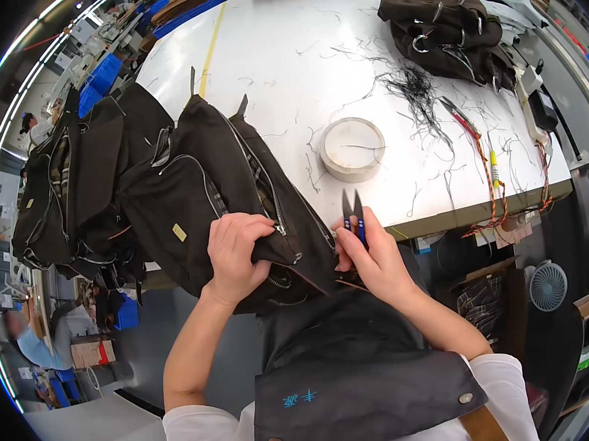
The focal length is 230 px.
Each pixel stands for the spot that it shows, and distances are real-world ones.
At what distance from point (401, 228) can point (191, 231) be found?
294 mm

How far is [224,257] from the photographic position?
9.40 inches

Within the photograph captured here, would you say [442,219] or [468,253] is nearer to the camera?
[442,219]

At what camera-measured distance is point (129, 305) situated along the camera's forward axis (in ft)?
3.771

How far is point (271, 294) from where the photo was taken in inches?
11.80

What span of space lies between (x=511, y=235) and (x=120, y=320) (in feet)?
7.075

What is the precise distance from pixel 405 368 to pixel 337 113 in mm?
385

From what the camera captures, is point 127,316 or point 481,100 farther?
point 127,316

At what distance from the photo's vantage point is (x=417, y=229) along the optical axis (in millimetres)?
287

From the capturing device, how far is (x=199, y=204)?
0.285 m

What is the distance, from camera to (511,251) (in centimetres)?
58.0

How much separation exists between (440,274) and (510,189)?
0.756 meters

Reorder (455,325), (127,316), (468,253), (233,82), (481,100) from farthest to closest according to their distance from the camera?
(127,316) > (468,253) > (233,82) > (481,100) > (455,325)

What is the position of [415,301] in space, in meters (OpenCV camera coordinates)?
(0.138, 0.095, 0.223)

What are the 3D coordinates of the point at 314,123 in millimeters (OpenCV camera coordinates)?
(32, -164, 355)

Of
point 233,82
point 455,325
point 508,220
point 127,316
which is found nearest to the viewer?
point 455,325

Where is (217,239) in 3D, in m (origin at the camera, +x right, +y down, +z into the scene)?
(-0.089, 0.022, 0.249)

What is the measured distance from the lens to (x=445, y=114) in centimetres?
29.5

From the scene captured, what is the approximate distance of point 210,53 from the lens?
0.476 metres

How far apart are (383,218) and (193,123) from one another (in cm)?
32.5

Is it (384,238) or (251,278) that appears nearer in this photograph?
(384,238)

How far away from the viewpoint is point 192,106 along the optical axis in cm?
30.0

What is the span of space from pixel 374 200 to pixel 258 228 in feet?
0.566
